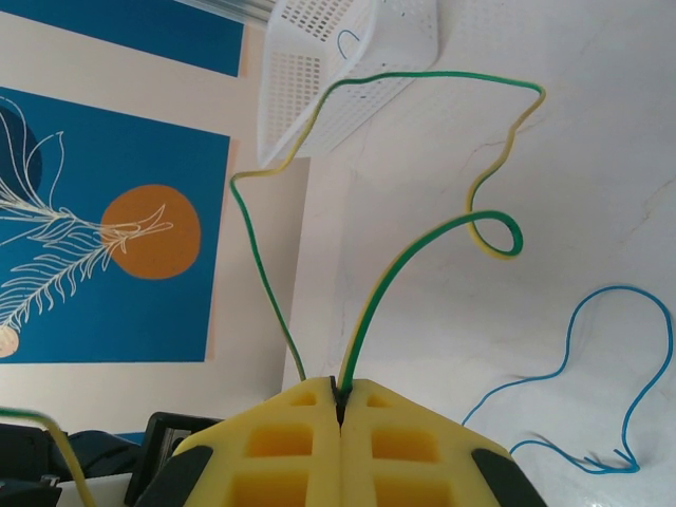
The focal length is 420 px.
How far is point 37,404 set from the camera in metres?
0.645

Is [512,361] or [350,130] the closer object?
[512,361]

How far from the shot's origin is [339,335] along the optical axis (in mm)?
564

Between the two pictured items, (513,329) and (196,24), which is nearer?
(513,329)

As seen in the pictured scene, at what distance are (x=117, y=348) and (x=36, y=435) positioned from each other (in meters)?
0.546

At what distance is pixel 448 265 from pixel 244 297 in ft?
1.585

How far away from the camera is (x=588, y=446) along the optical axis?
25.2 centimetres

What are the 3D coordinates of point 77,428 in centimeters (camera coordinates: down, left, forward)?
(28.5, 42.1, 67.0)

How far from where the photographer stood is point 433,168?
0.418 metres

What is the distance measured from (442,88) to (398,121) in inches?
2.98

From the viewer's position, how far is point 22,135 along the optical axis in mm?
615

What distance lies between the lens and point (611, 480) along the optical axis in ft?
0.786

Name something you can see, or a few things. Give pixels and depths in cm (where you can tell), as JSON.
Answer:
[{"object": "blue wire", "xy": [576, 313]}, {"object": "table", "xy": [592, 137], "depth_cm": 27.1}, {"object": "green wire", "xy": [417, 245]}]

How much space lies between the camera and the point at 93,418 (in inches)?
26.74

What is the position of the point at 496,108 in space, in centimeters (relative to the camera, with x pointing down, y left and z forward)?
(-12.3, -13.6, 34.9)

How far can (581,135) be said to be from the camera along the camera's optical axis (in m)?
0.278

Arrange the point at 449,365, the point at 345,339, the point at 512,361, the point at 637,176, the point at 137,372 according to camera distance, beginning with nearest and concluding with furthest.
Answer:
1. the point at 637,176
2. the point at 512,361
3. the point at 449,365
4. the point at 345,339
5. the point at 137,372

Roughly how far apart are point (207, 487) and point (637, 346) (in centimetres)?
26.2
